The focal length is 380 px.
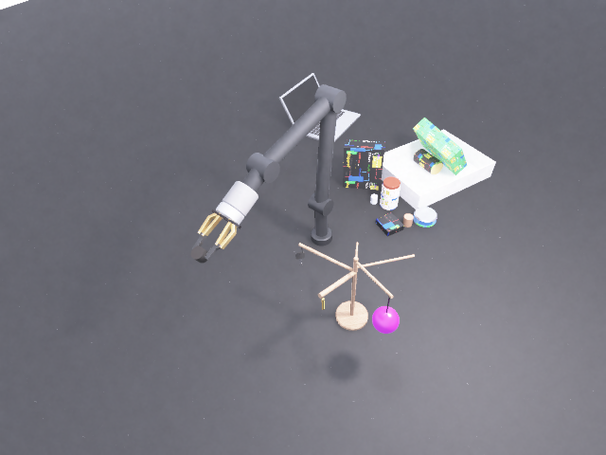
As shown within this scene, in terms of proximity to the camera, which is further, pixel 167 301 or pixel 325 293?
pixel 167 301

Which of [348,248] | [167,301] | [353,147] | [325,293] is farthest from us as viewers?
[353,147]

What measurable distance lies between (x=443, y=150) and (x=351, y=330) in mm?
800

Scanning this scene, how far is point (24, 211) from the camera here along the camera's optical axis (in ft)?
5.30

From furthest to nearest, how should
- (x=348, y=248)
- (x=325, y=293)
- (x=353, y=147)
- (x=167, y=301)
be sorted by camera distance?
(x=353, y=147), (x=348, y=248), (x=167, y=301), (x=325, y=293)

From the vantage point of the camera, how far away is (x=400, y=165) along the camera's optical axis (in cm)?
169.9

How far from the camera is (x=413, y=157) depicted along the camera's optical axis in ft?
5.51

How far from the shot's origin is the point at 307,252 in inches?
54.12

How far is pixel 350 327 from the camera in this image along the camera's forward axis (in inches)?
44.94

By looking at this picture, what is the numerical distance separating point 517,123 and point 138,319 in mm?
1912

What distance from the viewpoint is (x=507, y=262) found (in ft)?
4.26

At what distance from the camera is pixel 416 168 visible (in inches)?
66.11

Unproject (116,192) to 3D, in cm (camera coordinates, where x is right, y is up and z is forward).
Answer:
(-82.0, 15.2, 167.3)

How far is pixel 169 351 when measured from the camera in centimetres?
113.4

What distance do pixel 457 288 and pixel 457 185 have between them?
48.7 cm

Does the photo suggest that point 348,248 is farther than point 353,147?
No

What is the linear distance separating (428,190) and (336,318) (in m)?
0.72

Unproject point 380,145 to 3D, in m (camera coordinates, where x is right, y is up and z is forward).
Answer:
(0.299, 0.318, 1.472)

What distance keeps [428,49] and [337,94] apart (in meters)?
1.93

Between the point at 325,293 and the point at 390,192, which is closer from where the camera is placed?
the point at 325,293

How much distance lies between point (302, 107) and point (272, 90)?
0.43 metres

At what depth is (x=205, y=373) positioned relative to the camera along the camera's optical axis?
1.08 meters

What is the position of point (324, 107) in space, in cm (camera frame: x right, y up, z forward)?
(5.8, 32.6, 103.2)
